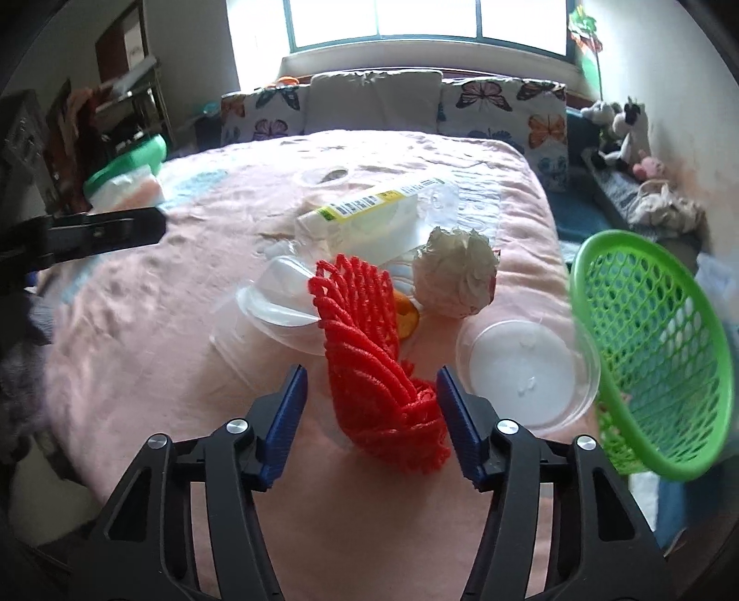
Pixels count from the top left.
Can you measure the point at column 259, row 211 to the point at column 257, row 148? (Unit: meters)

0.335 m

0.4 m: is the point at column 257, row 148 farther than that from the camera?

yes

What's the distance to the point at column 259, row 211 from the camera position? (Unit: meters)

0.319 m

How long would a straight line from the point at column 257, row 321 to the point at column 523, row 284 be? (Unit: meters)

0.191 m

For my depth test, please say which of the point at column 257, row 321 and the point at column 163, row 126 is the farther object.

the point at column 163, row 126

